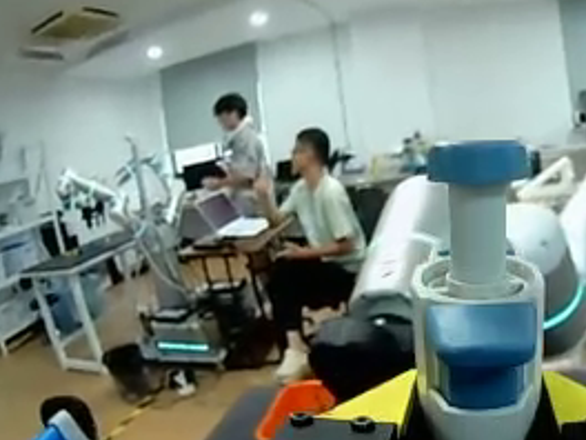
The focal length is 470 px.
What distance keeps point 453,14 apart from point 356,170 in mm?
2074

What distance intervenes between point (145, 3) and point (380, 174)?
2656 mm

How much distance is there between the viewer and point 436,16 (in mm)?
4790

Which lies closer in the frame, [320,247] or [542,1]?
[320,247]

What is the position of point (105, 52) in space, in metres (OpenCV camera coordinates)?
(-2.104, -1.626, 4.482)

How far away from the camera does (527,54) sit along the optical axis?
4.520 metres

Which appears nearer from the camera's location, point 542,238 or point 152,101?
point 542,238

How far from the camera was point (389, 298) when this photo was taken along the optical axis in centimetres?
40.7

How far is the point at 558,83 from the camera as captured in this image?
4.453 metres

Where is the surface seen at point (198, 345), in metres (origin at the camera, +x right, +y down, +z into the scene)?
(-0.607, 0.732, 2.758)

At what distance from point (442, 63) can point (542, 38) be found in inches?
46.57

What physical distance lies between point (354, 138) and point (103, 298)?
3.386 meters

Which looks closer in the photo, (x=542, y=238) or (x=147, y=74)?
(x=542, y=238)

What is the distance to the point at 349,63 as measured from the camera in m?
5.376

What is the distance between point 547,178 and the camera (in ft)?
6.787

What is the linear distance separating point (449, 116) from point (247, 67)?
8.694ft

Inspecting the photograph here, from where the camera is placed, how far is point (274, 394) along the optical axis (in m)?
0.884

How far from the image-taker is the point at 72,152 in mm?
5179

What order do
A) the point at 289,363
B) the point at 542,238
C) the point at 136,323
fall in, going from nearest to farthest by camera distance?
the point at 542,238 → the point at 289,363 → the point at 136,323

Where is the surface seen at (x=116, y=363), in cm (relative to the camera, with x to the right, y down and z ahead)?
(-110.7, 81.2, 258.7)

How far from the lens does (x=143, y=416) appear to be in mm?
2397

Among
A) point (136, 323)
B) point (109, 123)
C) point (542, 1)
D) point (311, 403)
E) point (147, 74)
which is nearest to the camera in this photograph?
point (311, 403)

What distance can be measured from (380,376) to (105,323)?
424.5cm
